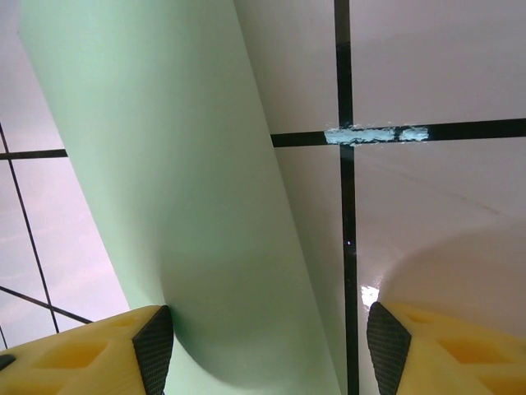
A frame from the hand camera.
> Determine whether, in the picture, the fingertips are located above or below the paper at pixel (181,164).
Below.
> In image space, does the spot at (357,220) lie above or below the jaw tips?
Above.
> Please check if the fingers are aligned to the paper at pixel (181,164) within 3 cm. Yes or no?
No.
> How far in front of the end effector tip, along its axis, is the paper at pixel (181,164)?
22 mm.
